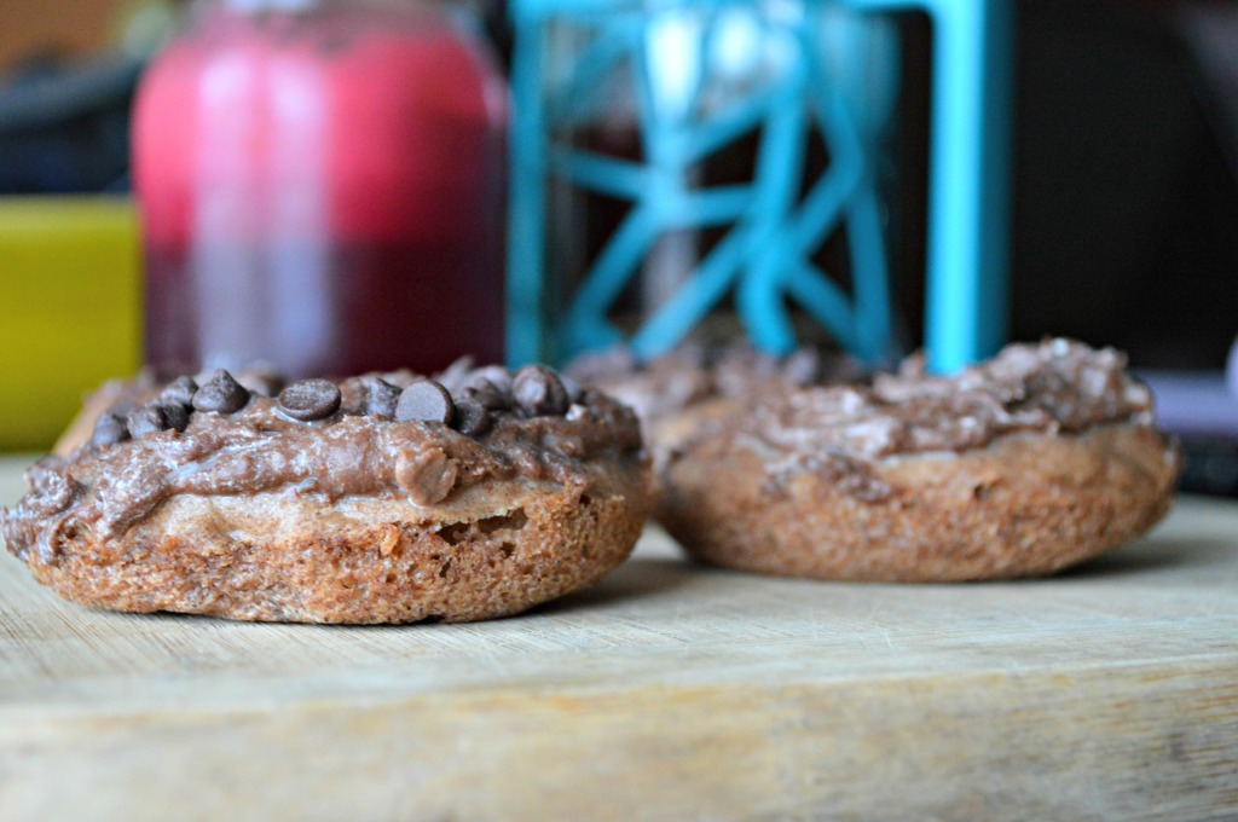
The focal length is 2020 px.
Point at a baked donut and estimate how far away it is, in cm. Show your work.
Pixel: (929, 473)
Endpoints: (661, 503), (1174, 447)
Apparent size = √((1174 − 661)² + (503 − 447)²) = 516 px
Real size ≈ 7.8 cm
Depth = focal length × real size ÷ apparent size = 2020 × 7.8 ÷ 516 = 30.5 cm
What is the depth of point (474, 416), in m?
0.269
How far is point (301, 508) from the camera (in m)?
0.262
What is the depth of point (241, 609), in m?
0.265
